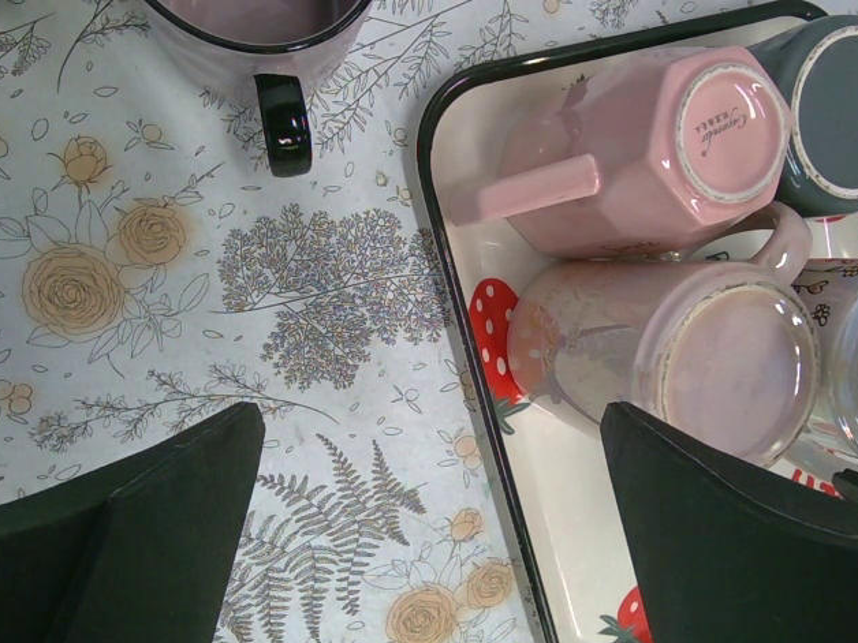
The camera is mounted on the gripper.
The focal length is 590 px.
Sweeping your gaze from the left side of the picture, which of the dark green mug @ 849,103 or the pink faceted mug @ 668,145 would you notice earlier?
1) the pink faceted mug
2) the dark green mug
1)

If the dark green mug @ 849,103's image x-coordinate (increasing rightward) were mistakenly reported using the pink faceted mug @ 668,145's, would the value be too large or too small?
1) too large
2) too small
2)

